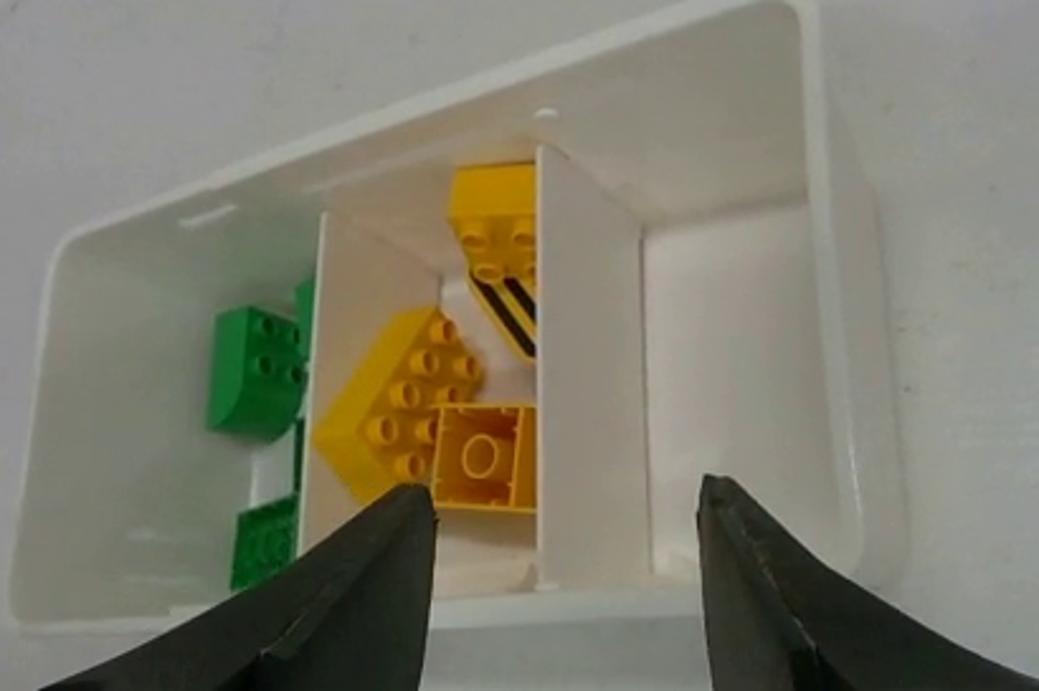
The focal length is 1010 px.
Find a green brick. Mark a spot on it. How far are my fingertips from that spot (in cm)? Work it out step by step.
Where the fingertips would meet: at (565, 504), depth ≈ 14.9 cm
Green brick: at (254, 398), depth ≈ 38.4 cm
Ahead = object depth − fingertip depth = 38.4 − 14.9 = 23.5 cm
Right of the fingertips ≈ -12.7 cm
Down from the fingertips ≈ -1.0 cm
Straight-line distance = √(ahead² + right² + down²) = √(23.5² + (-12.7)² + (-1.0)²) = 26.7 cm
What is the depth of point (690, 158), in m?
0.292
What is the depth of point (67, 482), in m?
0.347
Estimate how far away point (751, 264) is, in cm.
31.4
